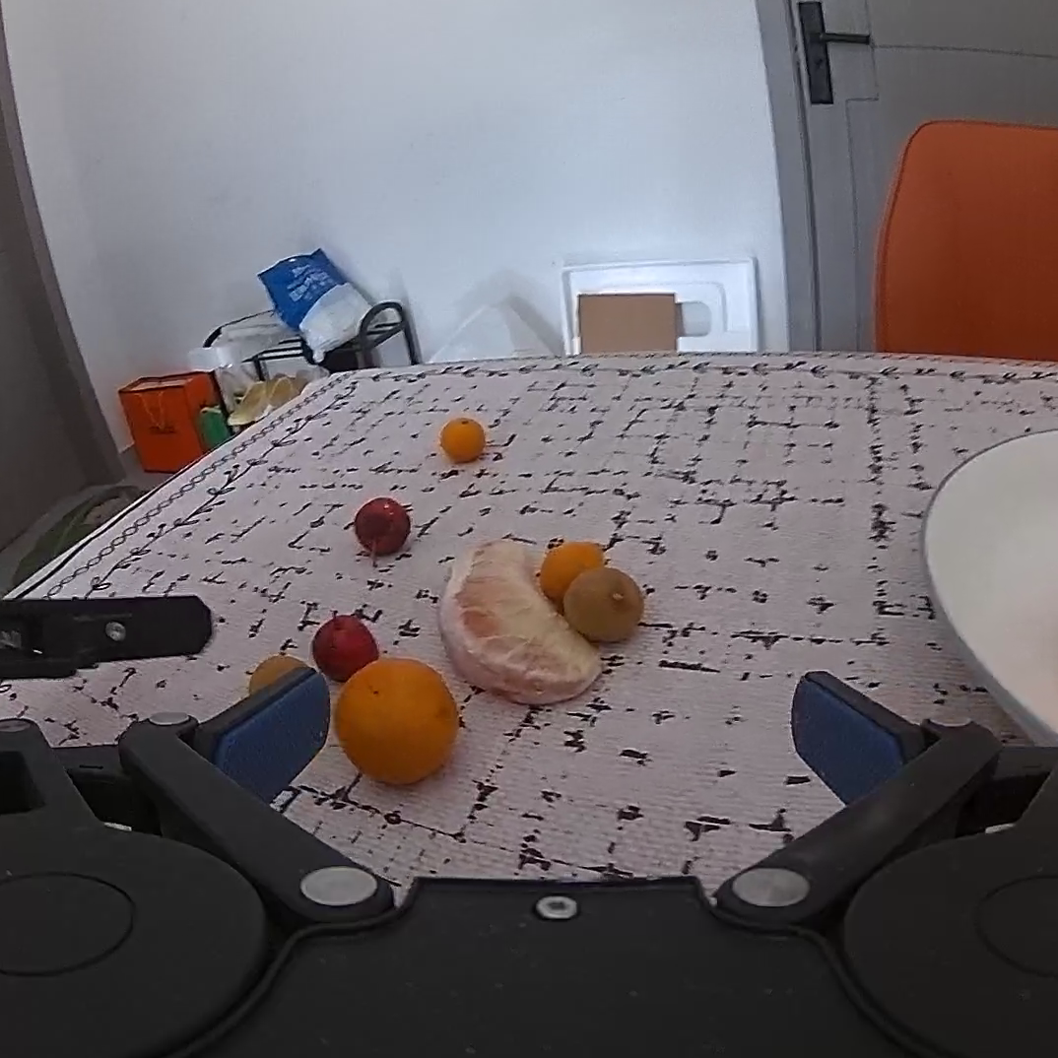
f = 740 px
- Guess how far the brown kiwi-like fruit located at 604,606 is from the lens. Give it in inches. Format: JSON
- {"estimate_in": 9.8}
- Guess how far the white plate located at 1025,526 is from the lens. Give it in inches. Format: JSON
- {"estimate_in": 9.4}
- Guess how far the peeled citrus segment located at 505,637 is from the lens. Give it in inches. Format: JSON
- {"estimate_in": 9.6}
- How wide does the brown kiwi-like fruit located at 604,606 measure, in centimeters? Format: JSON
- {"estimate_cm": 2.7}
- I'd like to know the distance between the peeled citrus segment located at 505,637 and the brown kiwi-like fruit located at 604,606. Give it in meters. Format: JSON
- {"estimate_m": 0.035}
